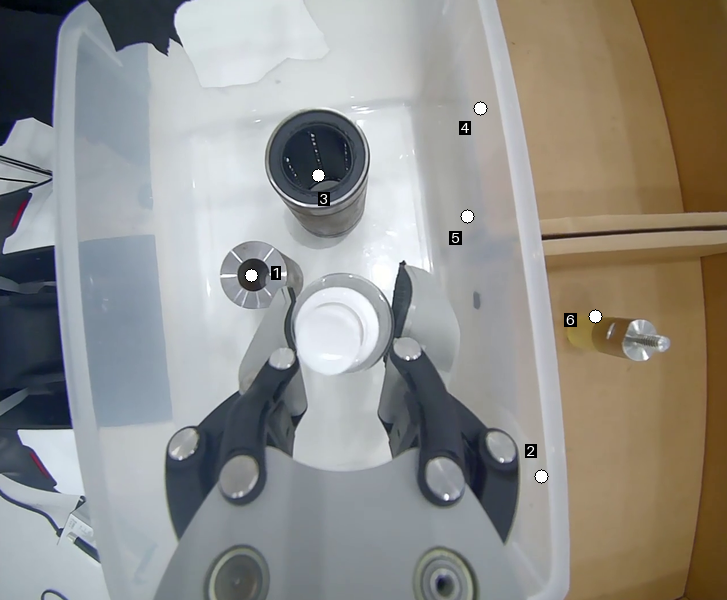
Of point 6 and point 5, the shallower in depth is point 5.
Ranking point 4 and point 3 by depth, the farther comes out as point 3.
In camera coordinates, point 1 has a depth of 155 millimetres.
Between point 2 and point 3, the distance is 202 millimetres.
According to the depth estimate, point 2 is 112 millimetres from the camera.
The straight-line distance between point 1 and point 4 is 142 millimetres.
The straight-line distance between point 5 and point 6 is 124 millimetres.
